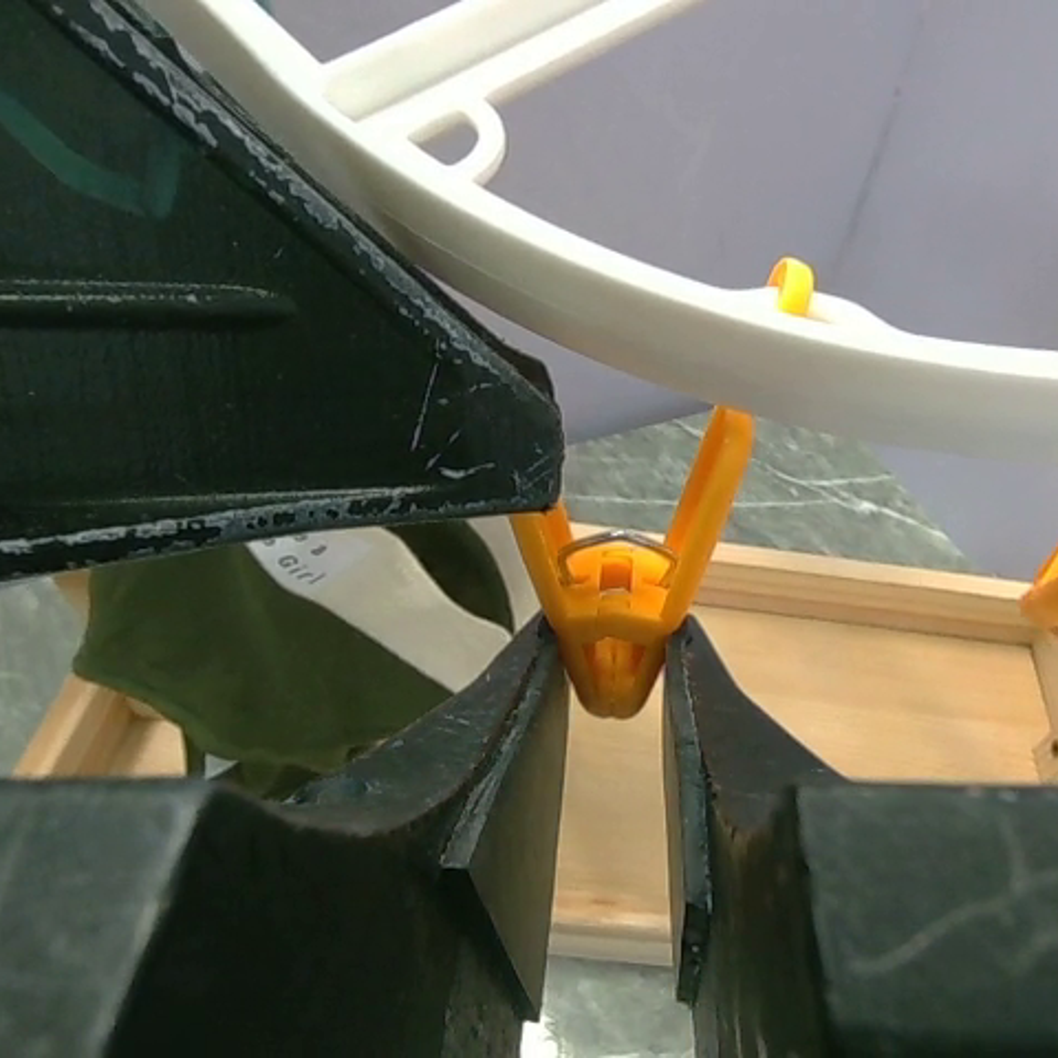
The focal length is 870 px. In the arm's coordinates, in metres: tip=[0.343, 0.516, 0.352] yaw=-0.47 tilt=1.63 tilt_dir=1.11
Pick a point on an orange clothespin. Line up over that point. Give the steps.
Orange clothespin: at (616, 594)
Spot straight below the gripper: (614, 632)
Gap right in the picture ≈ -0.001 m
Gap up in the picture ≈ -0.007 m, after correcting for the viewing angle (in raw pixels, the point is above the landing spot)
Picture right, in the arm's axes = (cos(yaw), sin(yaw)) = (cos(-0.47), sin(-0.47)) = (0.892, -0.453)
Picture up, in the arm's axes = (-sin(yaw), cos(yaw)) = (0.453, 0.892)
Move = gap right · picture right + gap up · picture up = -0.001 · (0.892, -0.453) + (-0.007) · (0.453, 0.892) = (-0.004, -0.006) m
Goal = tip + move = (0.343, 0.516) + (-0.004, -0.006) = (0.339, 0.510) m
Distance to move = √((-0.004)² + (-0.006)²) = 0.007 m
Lined up already (within 0.02 m)? 0.007 < 0.02, so yes
